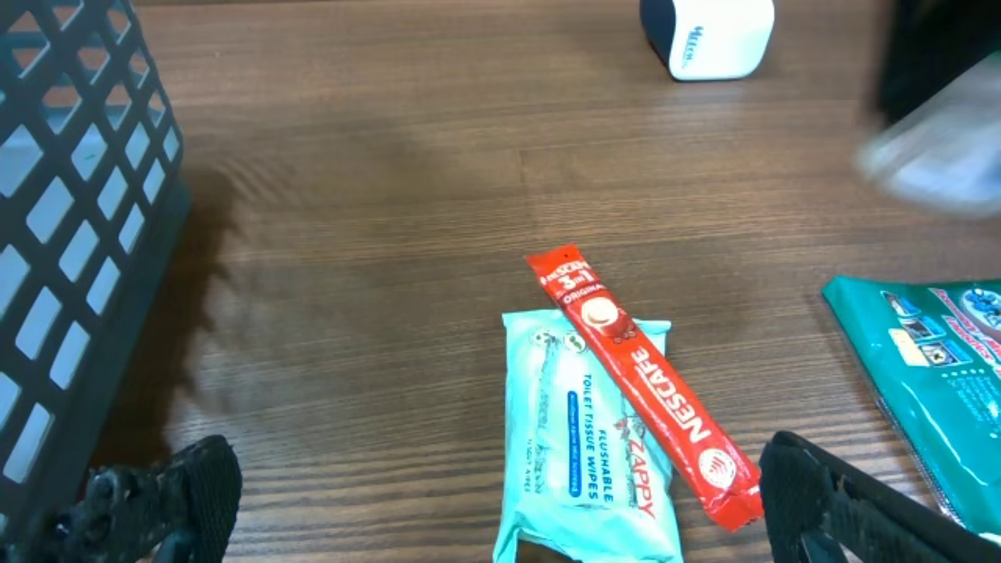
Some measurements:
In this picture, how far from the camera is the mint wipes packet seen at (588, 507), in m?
Around 0.188 metres.
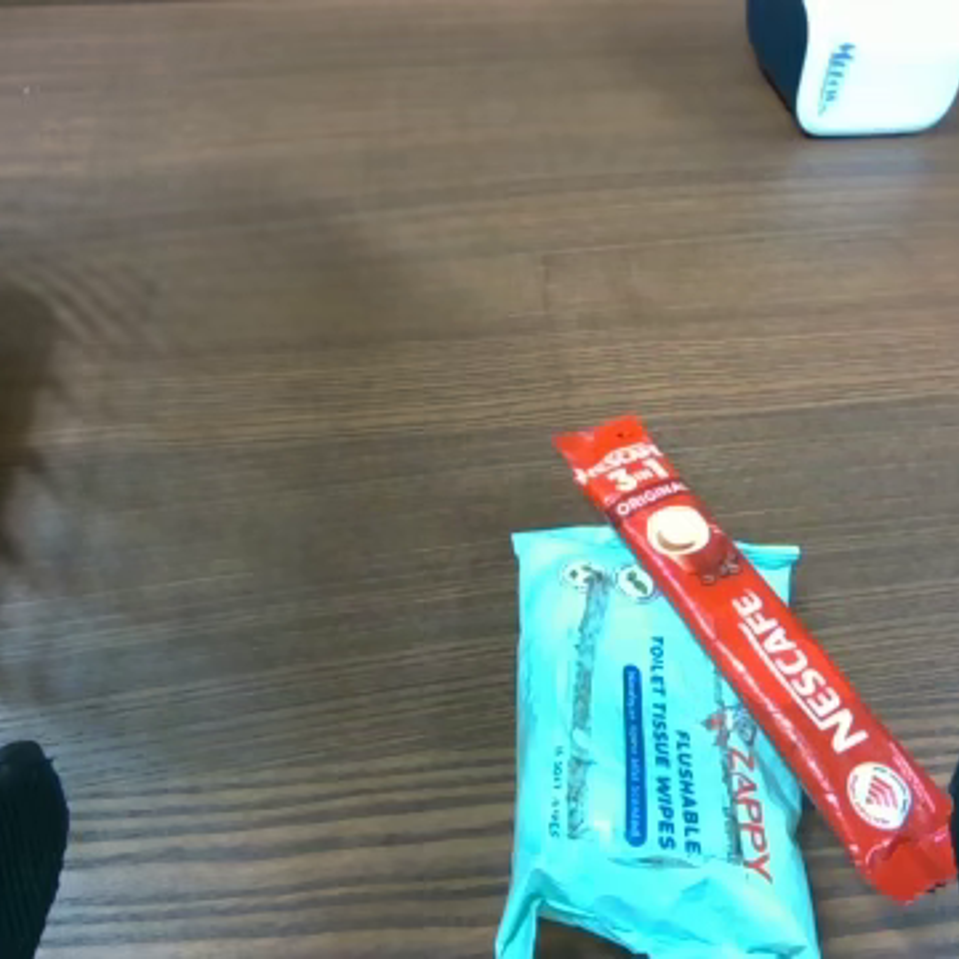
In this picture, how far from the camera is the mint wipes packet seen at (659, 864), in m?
Around 0.188 metres.
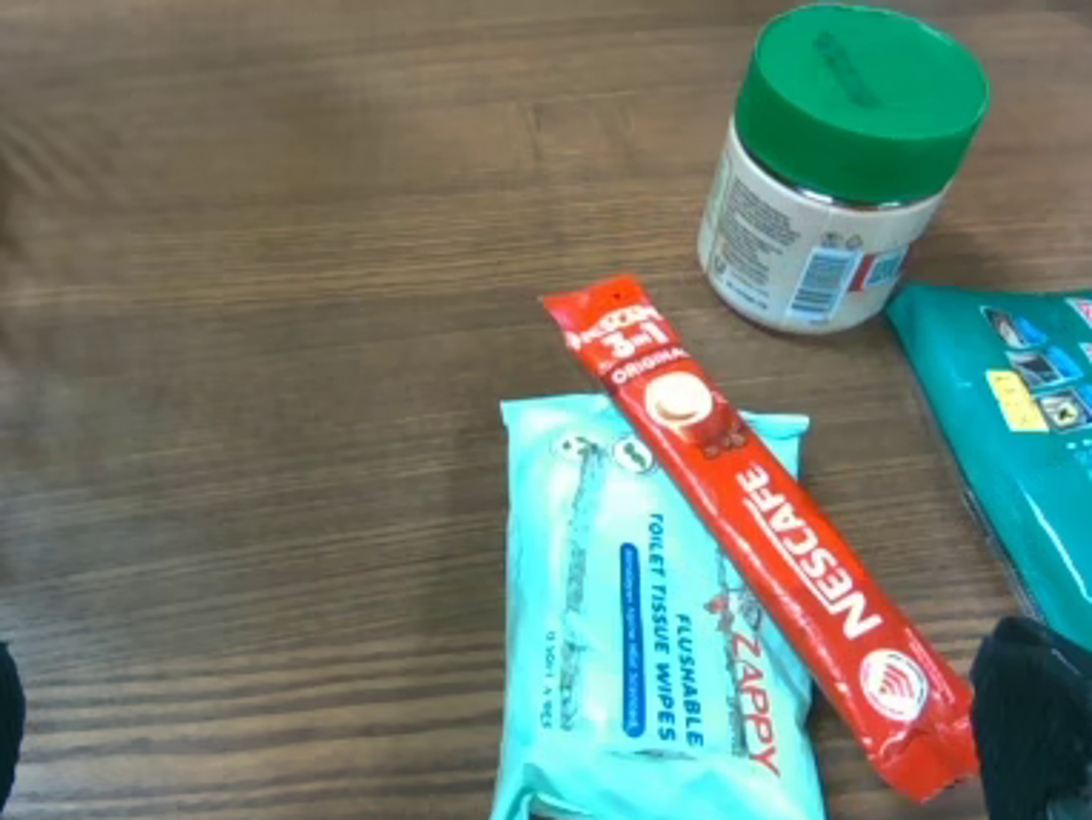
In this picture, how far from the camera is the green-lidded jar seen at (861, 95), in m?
Around 0.252 metres.
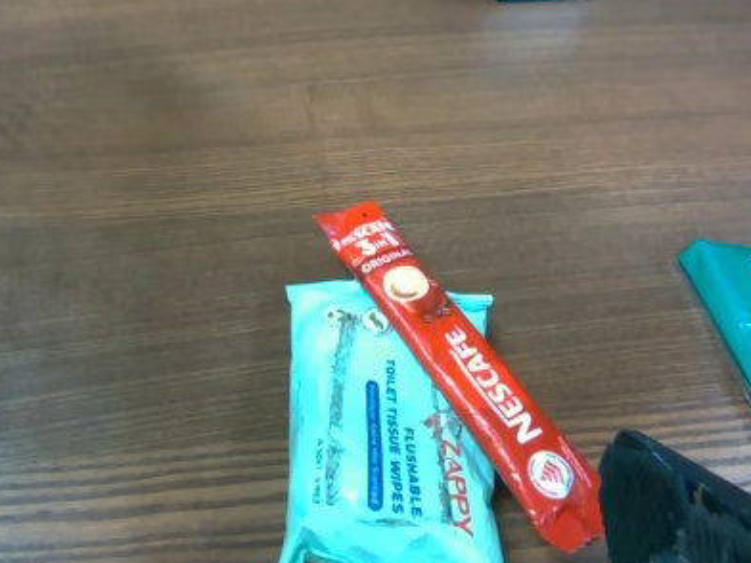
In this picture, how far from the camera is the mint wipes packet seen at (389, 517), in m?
Around 0.189 metres.
